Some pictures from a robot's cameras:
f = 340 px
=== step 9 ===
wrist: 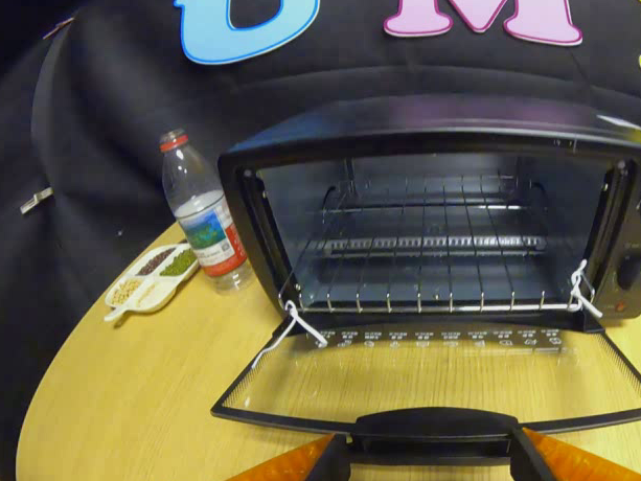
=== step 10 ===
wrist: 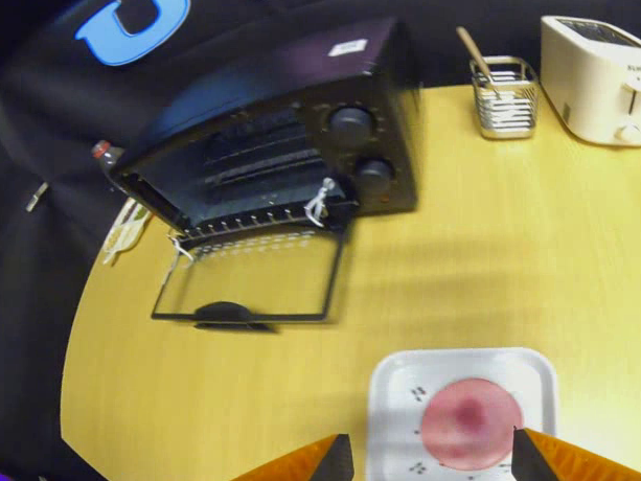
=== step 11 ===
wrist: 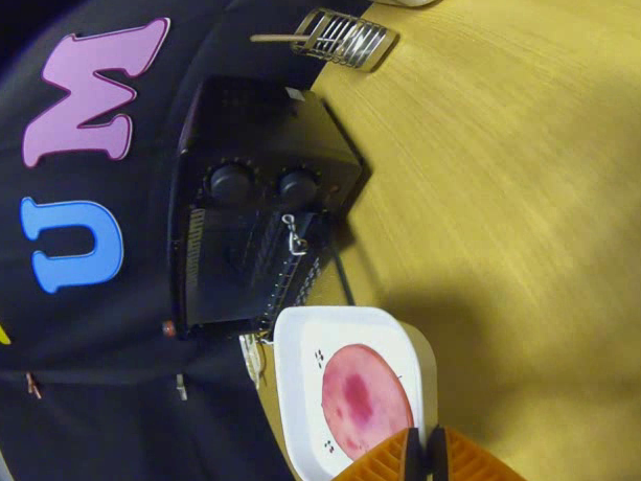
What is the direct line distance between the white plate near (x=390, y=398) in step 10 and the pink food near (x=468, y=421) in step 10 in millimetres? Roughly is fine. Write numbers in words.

seventy-one millimetres

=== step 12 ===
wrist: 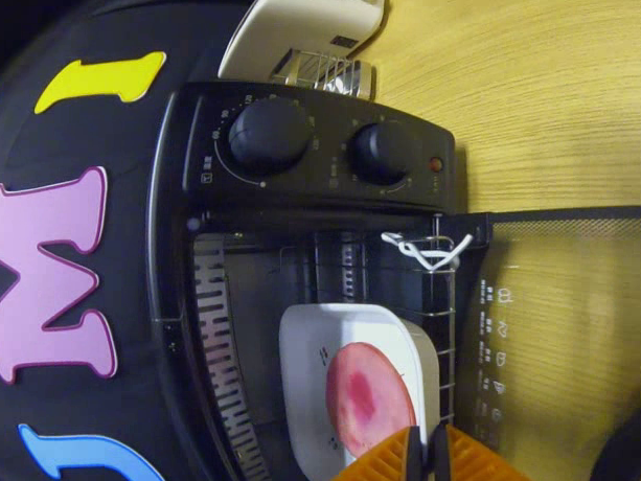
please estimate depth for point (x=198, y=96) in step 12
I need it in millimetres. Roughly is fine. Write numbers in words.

one hundred thirty-five millimetres

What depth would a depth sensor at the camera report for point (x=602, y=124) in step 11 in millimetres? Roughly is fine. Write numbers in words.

one hundred thirty-seven millimetres

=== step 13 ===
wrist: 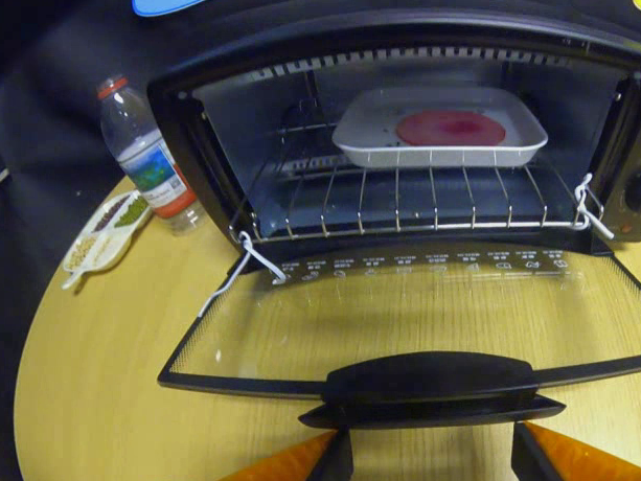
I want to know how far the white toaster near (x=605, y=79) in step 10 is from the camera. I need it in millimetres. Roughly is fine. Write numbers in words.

two hundred twenty-two millimetres

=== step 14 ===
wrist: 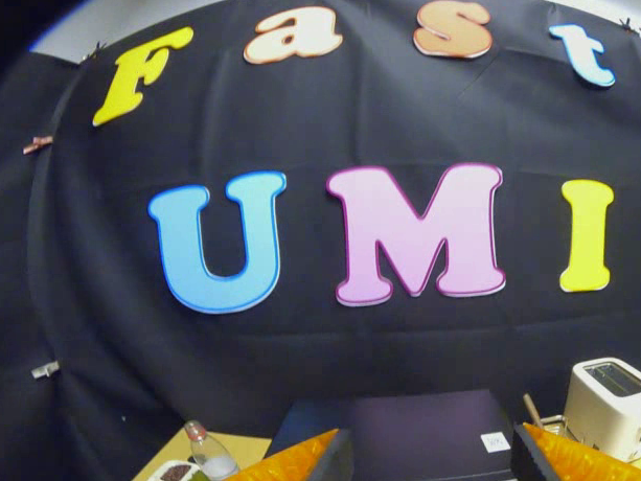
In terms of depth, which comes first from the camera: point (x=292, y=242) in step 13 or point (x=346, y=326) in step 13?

point (x=346, y=326) in step 13

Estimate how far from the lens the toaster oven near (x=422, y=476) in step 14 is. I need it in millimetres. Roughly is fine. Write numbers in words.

two hundred sixty-two millimetres

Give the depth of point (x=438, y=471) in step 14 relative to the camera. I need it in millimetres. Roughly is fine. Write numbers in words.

two hundred sixty-four millimetres

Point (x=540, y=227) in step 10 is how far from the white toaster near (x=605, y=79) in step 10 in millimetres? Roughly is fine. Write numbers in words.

two hundred eighteen millimetres

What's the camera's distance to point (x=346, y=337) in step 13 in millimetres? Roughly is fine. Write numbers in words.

two hundred eighteen millimetres

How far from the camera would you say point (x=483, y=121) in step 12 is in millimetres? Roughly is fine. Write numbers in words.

two hundred three millimetres

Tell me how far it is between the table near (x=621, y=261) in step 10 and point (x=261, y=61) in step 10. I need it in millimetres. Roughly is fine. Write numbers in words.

four hundred sixty-four millimetres

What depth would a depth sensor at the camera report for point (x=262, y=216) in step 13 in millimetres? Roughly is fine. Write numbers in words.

two hundred seventy-six millimetres

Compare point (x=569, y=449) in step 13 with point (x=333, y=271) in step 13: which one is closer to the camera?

point (x=569, y=449) in step 13

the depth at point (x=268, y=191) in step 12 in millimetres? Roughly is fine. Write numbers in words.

one hundred forty-four millimetres

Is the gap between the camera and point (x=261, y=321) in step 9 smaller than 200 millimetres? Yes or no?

no

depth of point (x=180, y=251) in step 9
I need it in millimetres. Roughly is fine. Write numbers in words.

five hundred twenty-four millimetres

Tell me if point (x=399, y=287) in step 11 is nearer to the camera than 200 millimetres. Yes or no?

no

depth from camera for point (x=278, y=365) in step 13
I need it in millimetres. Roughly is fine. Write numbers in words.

two hundred sixteen millimetres

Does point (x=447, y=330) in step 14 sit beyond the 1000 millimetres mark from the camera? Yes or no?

no

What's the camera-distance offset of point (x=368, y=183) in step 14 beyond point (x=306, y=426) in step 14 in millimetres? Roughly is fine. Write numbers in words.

two hundred fifty-seven millimetres

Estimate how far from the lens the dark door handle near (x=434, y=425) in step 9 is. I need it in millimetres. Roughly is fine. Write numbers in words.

one hundred twenty-six millimetres

